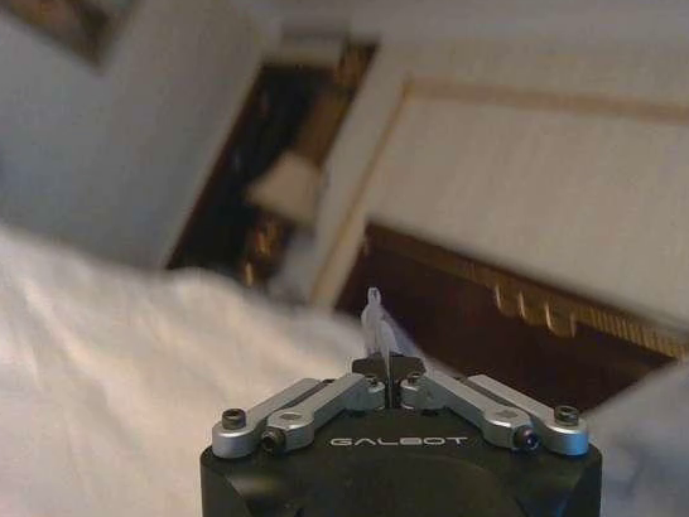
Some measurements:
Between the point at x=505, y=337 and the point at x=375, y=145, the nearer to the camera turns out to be the point at x=505, y=337.
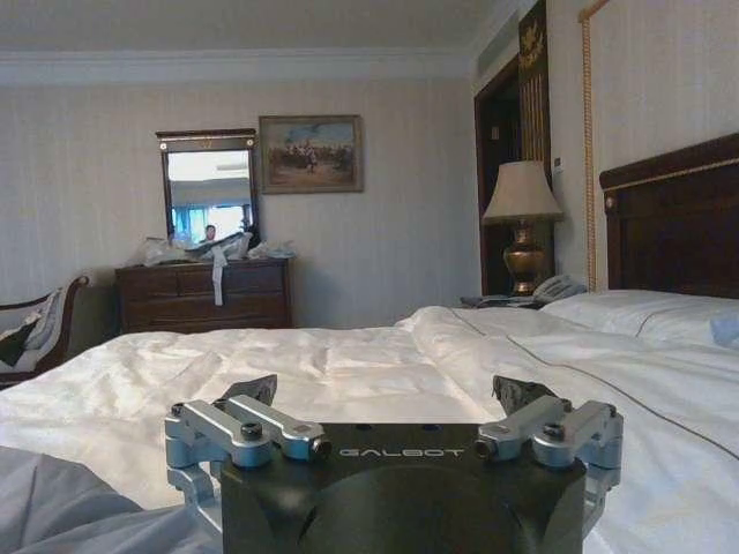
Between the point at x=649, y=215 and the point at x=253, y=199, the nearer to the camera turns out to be the point at x=649, y=215.
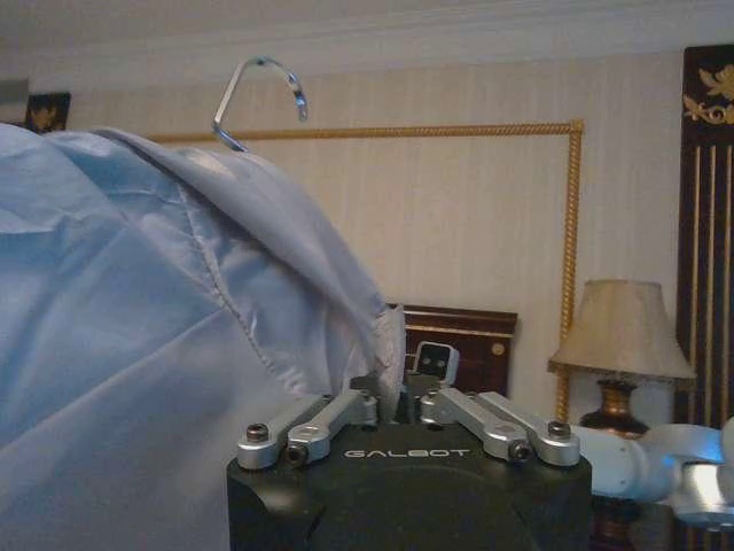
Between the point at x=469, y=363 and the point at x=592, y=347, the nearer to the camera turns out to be the point at x=592, y=347.
